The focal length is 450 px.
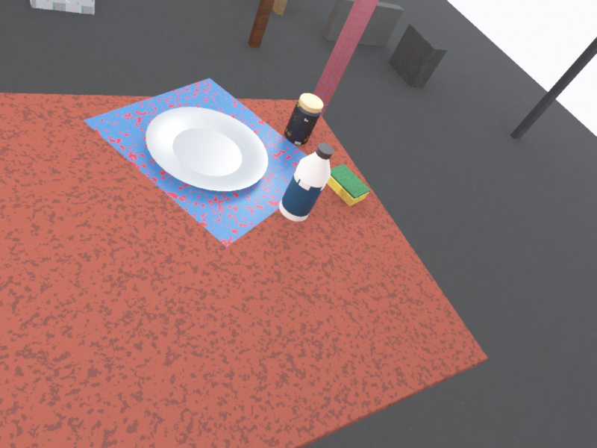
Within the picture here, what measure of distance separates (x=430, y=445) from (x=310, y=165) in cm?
138.5

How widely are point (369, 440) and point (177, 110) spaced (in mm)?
1328

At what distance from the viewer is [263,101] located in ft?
3.77

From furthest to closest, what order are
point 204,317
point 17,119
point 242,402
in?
1. point 17,119
2. point 204,317
3. point 242,402

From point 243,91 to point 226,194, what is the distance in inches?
81.03

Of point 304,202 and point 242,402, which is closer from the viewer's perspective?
point 242,402

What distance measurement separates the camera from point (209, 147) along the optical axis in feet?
3.14

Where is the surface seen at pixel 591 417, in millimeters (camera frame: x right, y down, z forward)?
(1352, 894, 2099)

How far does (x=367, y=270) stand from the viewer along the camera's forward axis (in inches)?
35.32

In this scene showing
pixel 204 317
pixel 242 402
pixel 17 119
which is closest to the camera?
pixel 242 402

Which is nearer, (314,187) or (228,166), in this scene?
(314,187)

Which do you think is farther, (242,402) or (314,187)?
(314,187)

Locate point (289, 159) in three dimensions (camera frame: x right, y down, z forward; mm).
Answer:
(-20, -147, 1035)

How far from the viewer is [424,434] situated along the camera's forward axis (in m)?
1.74

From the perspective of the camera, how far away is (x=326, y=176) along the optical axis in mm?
839

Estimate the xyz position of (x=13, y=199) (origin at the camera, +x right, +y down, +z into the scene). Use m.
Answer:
(-0.451, -0.038, 0.719)

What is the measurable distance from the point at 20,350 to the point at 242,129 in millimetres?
619

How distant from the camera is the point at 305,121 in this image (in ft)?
3.36

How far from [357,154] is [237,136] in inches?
73.78

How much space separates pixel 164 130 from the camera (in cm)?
93.1

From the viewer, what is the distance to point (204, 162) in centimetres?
92.2

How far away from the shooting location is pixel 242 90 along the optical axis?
279.6 cm

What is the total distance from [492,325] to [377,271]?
1.63 m
